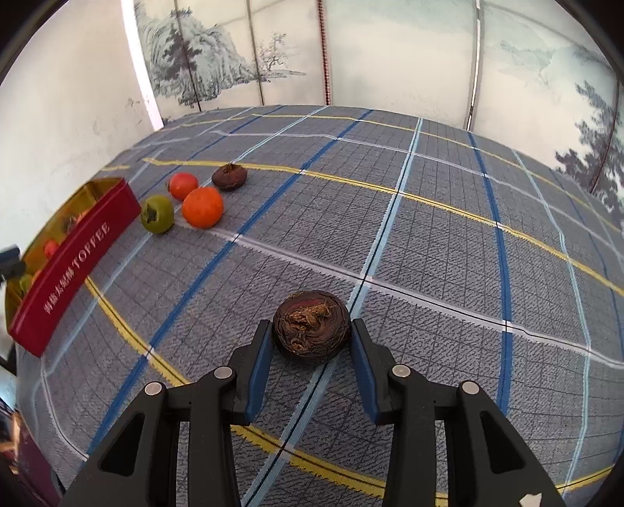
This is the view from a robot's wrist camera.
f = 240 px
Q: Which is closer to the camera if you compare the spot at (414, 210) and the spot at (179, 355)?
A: The spot at (179, 355).
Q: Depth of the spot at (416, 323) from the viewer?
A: 5.1 in.
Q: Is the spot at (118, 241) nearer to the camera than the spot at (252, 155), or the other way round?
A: The spot at (118, 241).
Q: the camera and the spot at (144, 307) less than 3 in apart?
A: No.
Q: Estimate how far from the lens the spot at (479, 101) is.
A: 18.3 in.
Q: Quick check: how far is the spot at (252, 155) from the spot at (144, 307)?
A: 9.2 in.
